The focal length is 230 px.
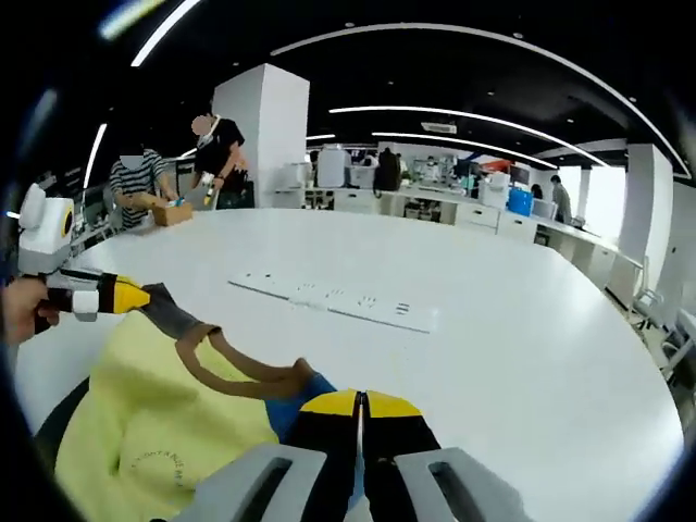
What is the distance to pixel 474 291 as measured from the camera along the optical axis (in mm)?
295

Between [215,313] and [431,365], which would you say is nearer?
[431,365]

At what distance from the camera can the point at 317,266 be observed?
1.173 feet

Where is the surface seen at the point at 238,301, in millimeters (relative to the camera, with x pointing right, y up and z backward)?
(-147, -26, -259)

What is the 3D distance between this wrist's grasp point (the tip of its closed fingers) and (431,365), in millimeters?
74

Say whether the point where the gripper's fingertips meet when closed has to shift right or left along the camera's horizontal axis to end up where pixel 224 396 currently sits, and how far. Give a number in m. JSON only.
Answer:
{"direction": "left", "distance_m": 0.101}

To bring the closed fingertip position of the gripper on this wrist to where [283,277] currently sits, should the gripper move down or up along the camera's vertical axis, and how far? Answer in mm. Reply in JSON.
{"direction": "up", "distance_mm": 60}

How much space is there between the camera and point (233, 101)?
6.616 feet

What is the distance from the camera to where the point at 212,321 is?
0.220 meters

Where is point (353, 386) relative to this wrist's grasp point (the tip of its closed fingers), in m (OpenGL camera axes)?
(-0.013, -0.024, -0.033)

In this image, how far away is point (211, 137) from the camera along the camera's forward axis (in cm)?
101.5

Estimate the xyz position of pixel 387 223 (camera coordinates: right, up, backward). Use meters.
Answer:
(0.090, 0.168, -0.656)

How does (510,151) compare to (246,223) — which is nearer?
(246,223)

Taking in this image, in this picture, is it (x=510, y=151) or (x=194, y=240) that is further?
(x=510, y=151)

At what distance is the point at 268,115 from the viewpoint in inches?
83.51

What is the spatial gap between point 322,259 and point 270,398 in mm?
282

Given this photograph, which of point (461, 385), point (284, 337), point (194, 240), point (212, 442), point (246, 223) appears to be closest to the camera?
point (212, 442)

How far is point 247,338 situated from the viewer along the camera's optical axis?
0.663 feet

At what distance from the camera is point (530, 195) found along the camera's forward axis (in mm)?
1585

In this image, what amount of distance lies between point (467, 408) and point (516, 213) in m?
2.145

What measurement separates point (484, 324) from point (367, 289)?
0.151 metres

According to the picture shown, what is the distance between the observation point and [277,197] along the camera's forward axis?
251.7 centimetres

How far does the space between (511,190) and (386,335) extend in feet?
7.314

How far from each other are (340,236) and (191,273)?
0.323 meters

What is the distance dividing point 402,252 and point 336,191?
185.8 cm

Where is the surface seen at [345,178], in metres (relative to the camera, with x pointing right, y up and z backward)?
(-0.115, 1.016, -2.132)

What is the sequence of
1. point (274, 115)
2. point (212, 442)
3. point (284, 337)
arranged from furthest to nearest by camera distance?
1. point (274, 115)
2. point (284, 337)
3. point (212, 442)
